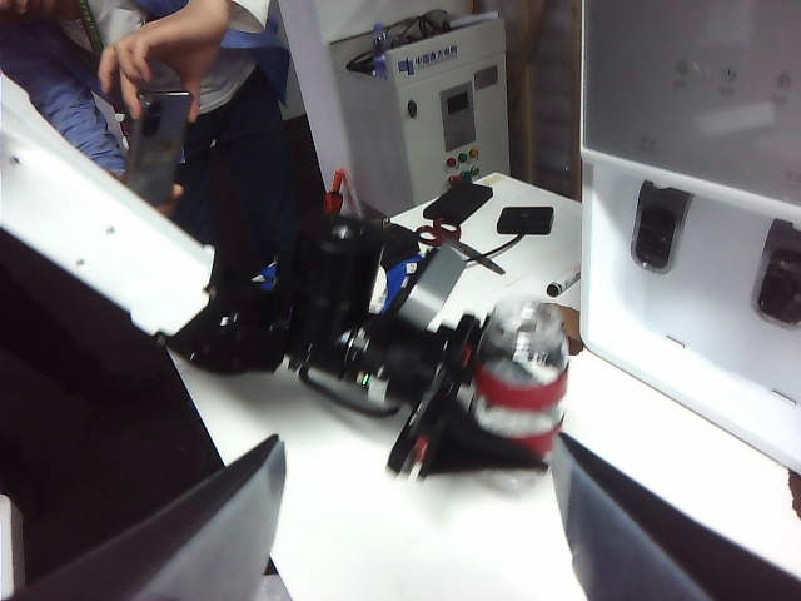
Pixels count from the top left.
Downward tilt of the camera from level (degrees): 34°
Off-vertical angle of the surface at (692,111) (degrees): 1°
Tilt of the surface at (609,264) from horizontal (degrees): 88°
